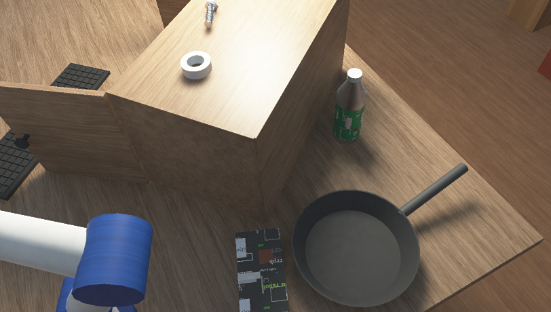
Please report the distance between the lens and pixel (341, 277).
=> 791mm.
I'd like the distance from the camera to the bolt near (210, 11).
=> 816mm.
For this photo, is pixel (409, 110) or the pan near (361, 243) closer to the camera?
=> The pan near (361, 243).
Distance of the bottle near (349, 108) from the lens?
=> 889mm.
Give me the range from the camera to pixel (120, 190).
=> 934mm.
